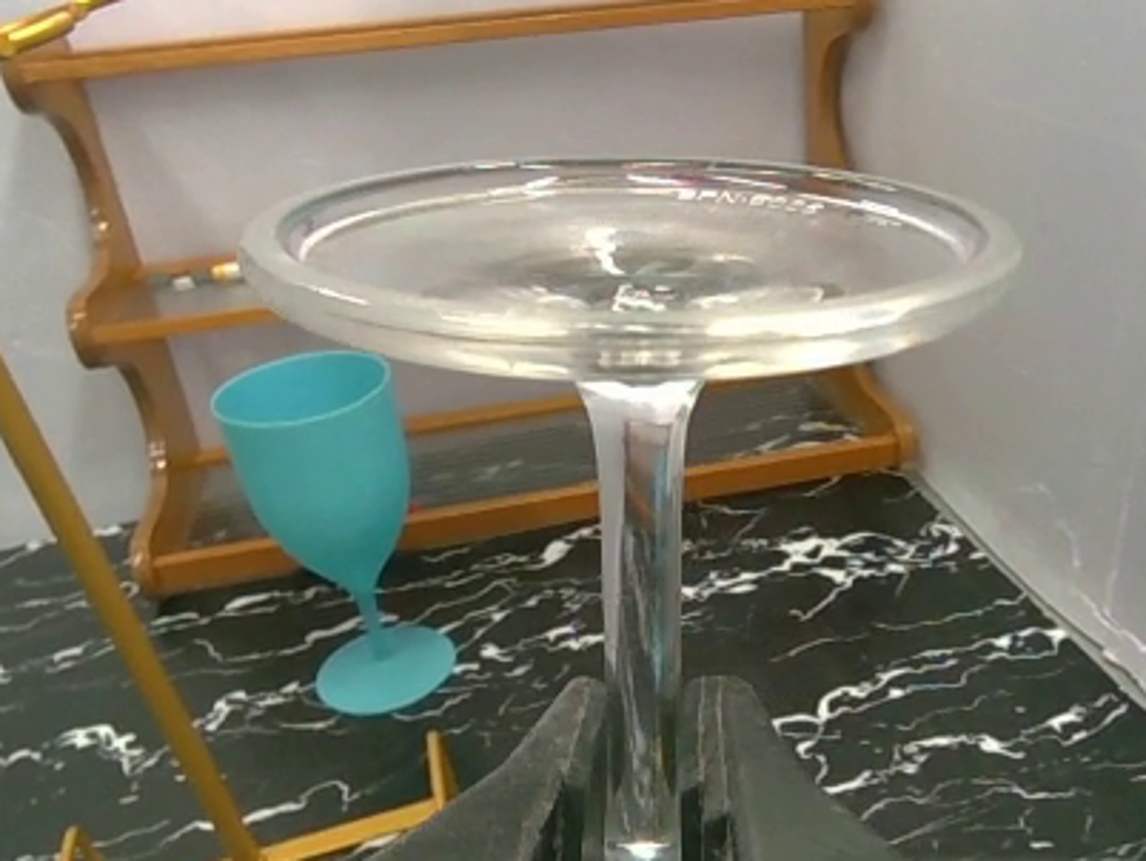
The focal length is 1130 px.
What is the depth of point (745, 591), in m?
0.639
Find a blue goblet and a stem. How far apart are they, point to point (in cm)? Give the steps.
Blue goblet: at (312, 431), depth ≈ 49.1 cm
Stem: at (648, 759), depth ≈ 11.9 cm
Gap in the image plane ≈ 18.9 cm
Depth gap = 49.1 - 11.9 = 37.2 cm
Distance = sqrt(gap in the image plane^2 + depth gap^2) = sqrt(18.9^2 + 37.2^2) = 41.7 cm
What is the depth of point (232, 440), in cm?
50.0
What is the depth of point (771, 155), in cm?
82.2
